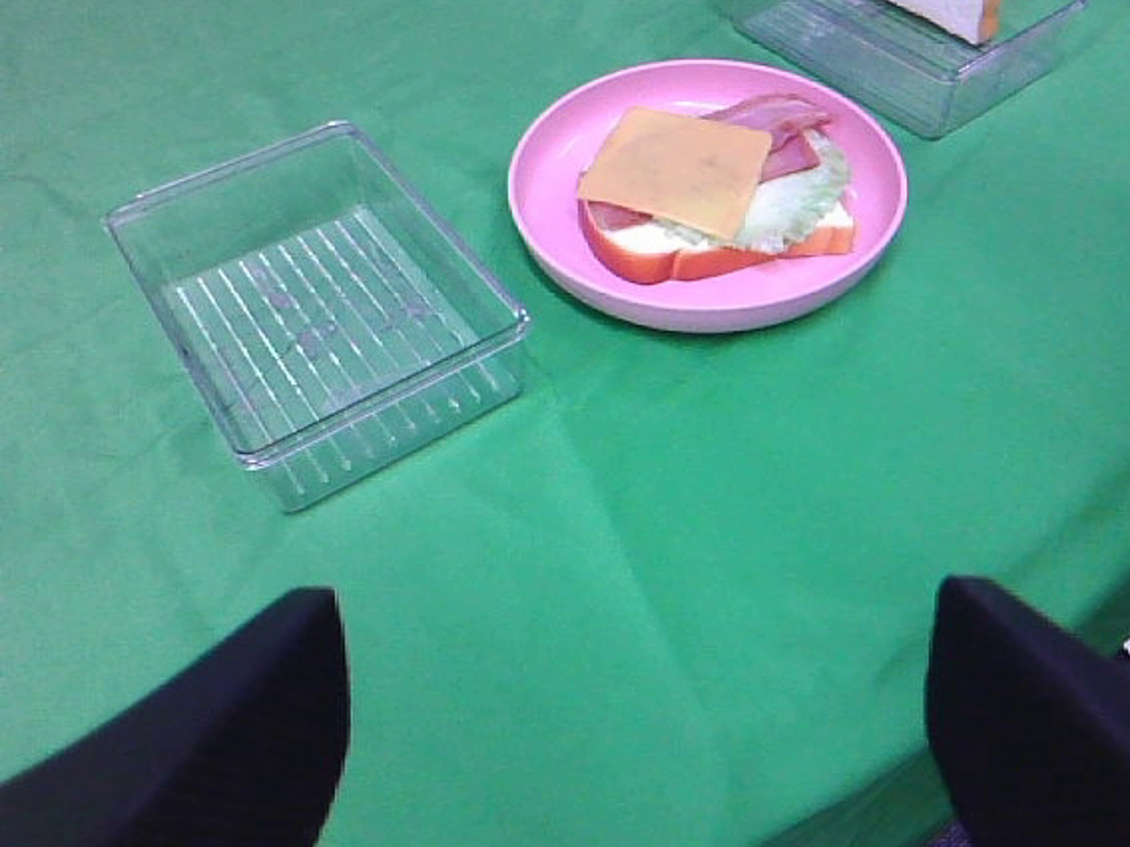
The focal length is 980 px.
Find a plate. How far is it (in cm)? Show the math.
Pixel: (764, 295)
Edges: (509, 196), (905, 196)
Size in the image = 905 − 509 = 396 px
Physical size ≈ 20.7 cm
Depth = focal length × physical size ÷ size in the image = 980 × 20.7 ÷ 396 = 51.2 cm
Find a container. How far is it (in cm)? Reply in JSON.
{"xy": [333, 321], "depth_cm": 50.0}
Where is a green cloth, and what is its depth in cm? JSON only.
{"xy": [634, 604], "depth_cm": 39.5}
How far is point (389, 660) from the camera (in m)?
0.38
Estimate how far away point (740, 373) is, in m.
0.47
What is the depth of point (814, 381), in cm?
46.8
